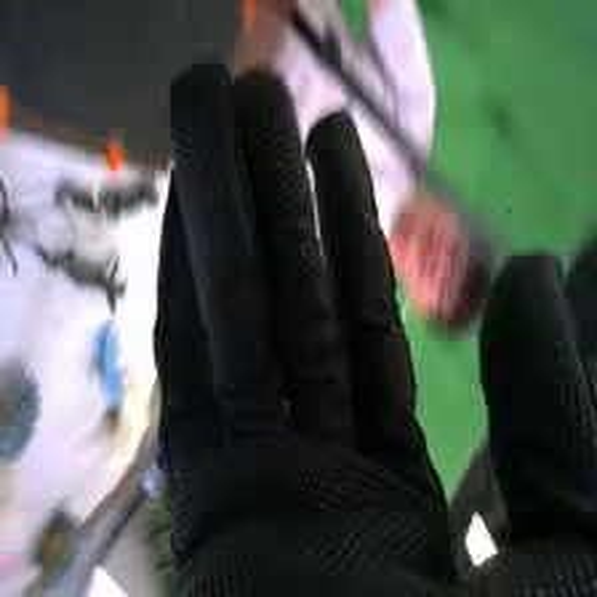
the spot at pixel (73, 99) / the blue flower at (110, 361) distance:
0.18 meters
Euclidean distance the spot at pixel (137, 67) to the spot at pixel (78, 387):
0.18 meters
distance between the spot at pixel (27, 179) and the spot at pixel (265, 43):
0.29 meters
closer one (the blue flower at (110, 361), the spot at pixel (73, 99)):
the spot at pixel (73, 99)
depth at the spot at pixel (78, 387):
0.28 meters
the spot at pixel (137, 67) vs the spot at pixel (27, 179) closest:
the spot at pixel (27, 179)
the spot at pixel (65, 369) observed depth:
0.26 meters
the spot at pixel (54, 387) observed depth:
0.26 meters
